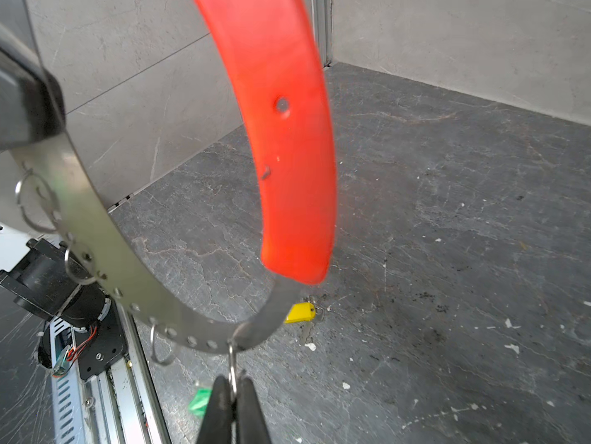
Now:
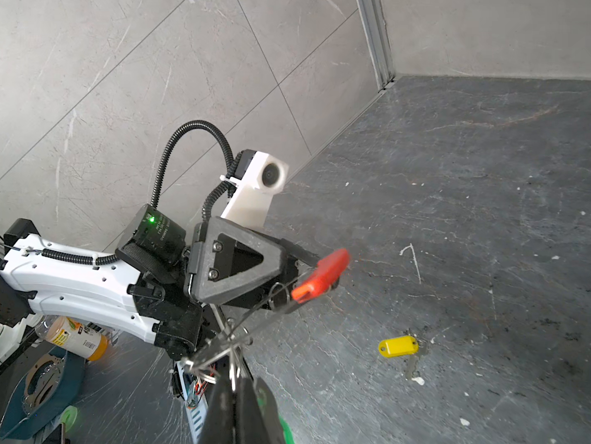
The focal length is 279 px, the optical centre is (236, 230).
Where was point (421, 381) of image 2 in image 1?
[313, 347]
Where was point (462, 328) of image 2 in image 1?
[356, 298]
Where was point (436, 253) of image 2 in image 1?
[344, 227]
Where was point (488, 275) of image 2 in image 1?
[384, 250]
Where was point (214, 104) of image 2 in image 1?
[139, 24]
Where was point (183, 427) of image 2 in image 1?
[44, 399]
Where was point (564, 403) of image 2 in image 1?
[428, 365]
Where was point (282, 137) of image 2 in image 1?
[214, 92]
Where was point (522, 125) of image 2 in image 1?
[428, 124]
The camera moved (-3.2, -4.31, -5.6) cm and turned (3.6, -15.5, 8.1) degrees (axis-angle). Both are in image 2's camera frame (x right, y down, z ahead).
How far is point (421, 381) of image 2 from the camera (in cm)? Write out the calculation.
Match in image 1: (313, 347)
Lens distortion: small, but non-square pixels can throw off triangulation
Depth by eye ~ 34.3 cm
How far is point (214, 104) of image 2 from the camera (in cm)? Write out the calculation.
Match in image 1: (139, 24)
Lens distortion: small, but non-square pixels can throw off triangulation
Depth by eye ~ 67.6 cm
